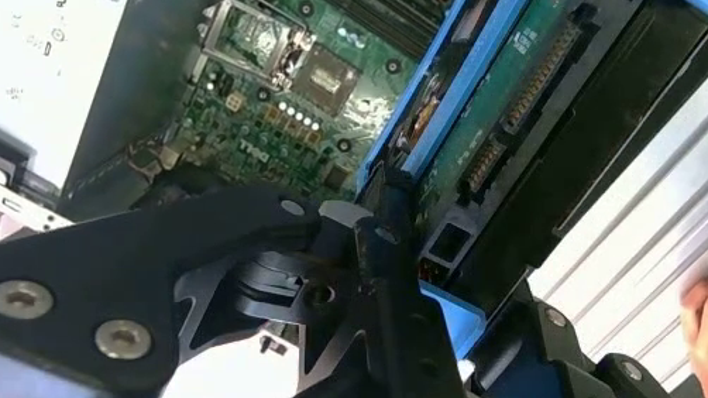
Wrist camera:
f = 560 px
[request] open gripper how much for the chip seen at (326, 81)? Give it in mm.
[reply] The chip seen at (326, 81): about 40mm.
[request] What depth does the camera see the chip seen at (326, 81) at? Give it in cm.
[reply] About 43.0cm from the camera.
